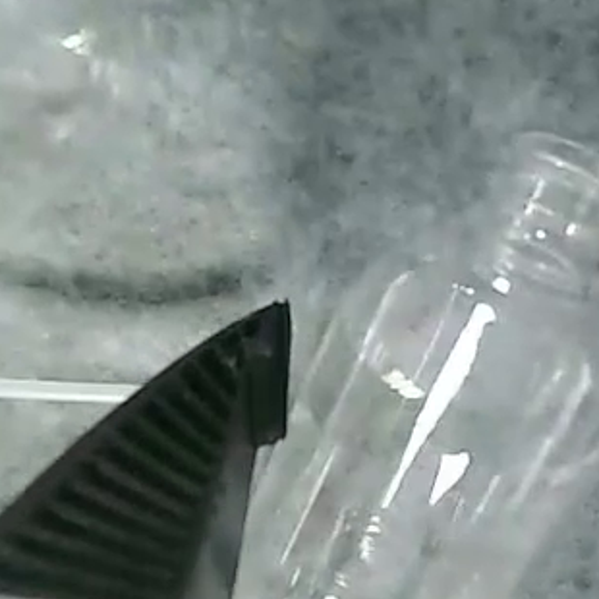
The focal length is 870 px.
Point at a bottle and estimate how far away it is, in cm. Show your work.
Pixel: (462, 395)
Edge pixels: (316, 359), (582, 484)
Size in pixels = √((582 − 316)² + (484 − 359)²) = 294 px
Real size ≈ 5.1 cm
Distance = focal length × real size ÷ size in pixels = 870 × 5.1 ÷ 294 = 15.1 cm
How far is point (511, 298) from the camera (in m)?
0.140
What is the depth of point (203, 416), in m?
0.105
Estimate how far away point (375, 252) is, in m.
0.138
